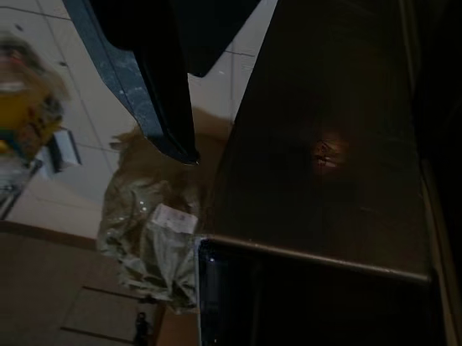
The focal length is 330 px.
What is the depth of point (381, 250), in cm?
6.3
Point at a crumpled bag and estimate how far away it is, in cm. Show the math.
Pixel: (151, 234)
Endpoints: (101, 217), (197, 221)
Apparent size = √((197 − 101)² + (221 − 217)²) = 96 px
True size ≈ 27.0 cm
Distance = focal length × true size ÷ apparent size = 330 × 27.0 ÷ 96 = 92.8 cm
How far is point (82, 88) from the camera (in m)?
0.985
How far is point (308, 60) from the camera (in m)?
0.094
